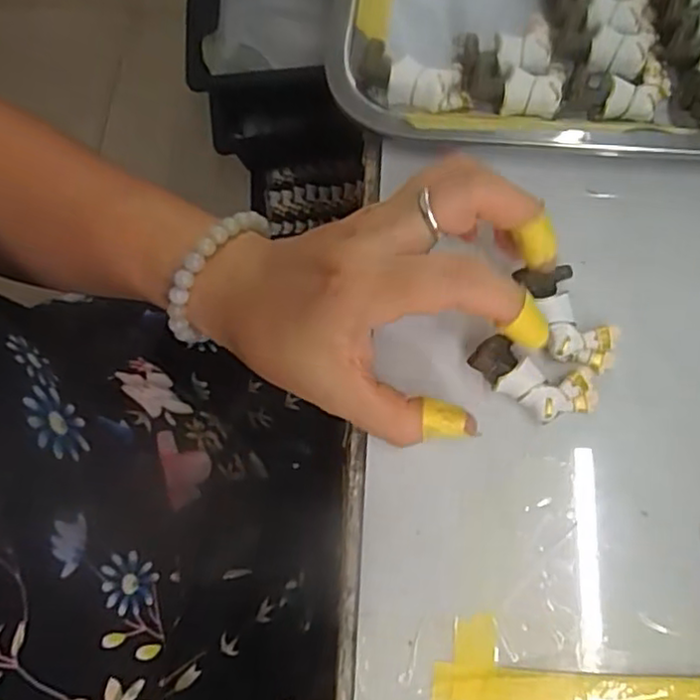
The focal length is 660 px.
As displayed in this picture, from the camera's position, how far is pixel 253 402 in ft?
1.441

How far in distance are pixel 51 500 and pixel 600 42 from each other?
27.8 centimetres

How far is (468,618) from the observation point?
243mm

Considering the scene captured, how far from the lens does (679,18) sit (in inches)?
10.48

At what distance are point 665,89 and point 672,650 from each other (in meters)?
0.232

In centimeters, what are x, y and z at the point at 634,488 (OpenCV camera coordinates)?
(11.2, 5.3, 24.4)

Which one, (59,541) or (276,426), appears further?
(276,426)

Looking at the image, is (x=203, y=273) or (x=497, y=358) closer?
(x=497, y=358)

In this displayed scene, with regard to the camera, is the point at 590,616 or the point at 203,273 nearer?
the point at 590,616

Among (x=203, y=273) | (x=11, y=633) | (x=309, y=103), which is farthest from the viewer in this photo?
(x=309, y=103)

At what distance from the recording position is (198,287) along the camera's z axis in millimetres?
269

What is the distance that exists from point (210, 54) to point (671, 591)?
881mm

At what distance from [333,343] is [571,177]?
0.130 m

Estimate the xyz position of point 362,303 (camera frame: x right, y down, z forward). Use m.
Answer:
(0.007, -0.016, 0.219)

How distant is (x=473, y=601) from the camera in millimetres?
245

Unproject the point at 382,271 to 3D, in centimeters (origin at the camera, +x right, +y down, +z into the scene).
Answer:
(1.3, -2.6, 21.7)

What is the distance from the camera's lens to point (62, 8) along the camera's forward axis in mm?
1900

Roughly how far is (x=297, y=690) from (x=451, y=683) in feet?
0.648

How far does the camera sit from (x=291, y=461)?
432mm

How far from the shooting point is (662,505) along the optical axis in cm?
24.0

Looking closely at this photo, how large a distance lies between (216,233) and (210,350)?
0.190 metres

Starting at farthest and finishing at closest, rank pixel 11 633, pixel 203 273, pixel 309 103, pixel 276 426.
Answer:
1. pixel 309 103
2. pixel 276 426
3. pixel 203 273
4. pixel 11 633

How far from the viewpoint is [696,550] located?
0.769ft
